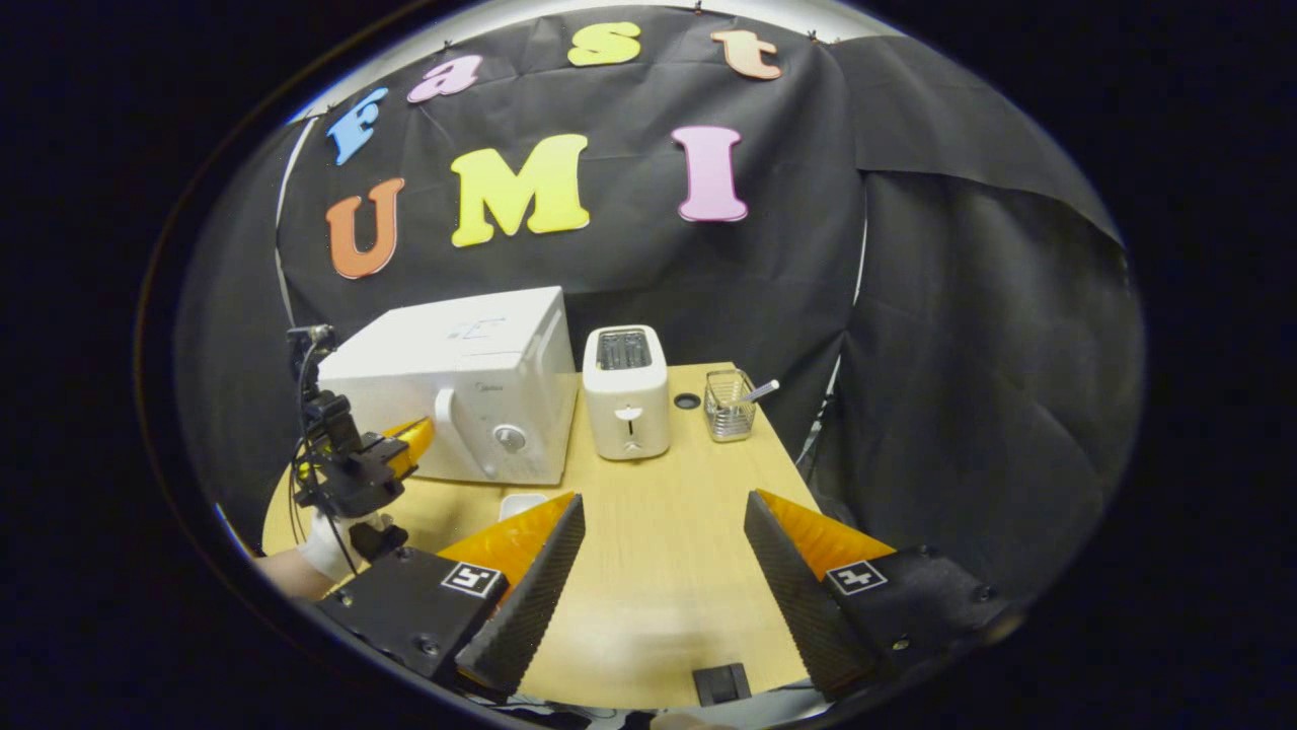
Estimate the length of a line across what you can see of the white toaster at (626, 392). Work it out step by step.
Real size ~ 11.7 cm
Edge pixels: (585, 396), (668, 389)
Apparent size = sqrt((668 - 585)**2 + (396 - 389)**2) = 83 px
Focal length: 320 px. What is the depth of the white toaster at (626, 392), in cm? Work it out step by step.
Distance = focal length * real size / apparent size = 320 * 11.7 / 83 = 45.1 cm
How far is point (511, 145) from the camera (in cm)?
56.6
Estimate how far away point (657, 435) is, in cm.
49.1
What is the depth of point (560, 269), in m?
0.75
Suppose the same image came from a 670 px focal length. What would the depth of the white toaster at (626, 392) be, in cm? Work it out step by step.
Distance = focal length * real size / apparent size = 670 * 11.7 / 83 = 94.4 cm
